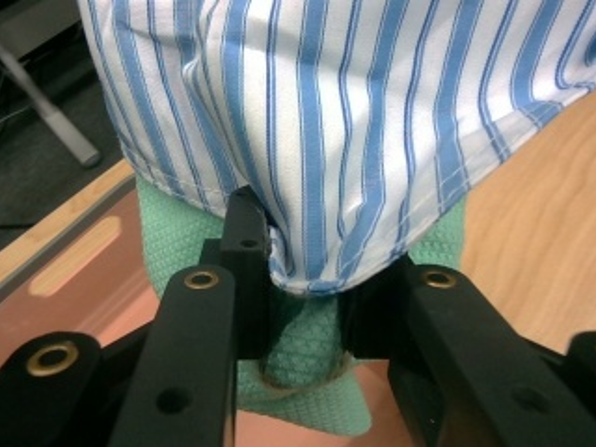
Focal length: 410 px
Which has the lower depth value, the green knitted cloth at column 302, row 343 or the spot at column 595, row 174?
green knitted cloth at column 302, row 343

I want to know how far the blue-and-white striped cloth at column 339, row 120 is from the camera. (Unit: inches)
3.3

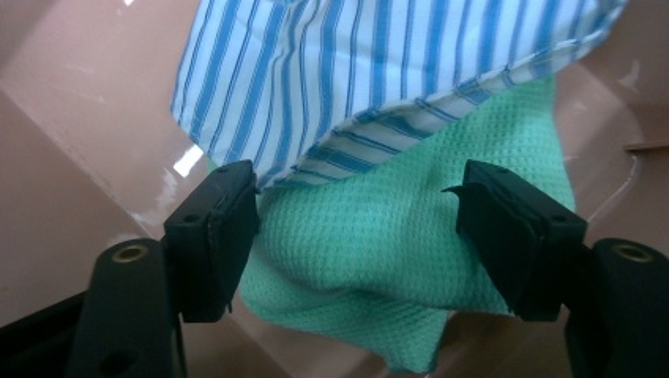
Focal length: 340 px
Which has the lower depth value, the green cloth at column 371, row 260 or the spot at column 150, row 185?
green cloth at column 371, row 260

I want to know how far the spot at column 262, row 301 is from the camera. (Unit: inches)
4.0

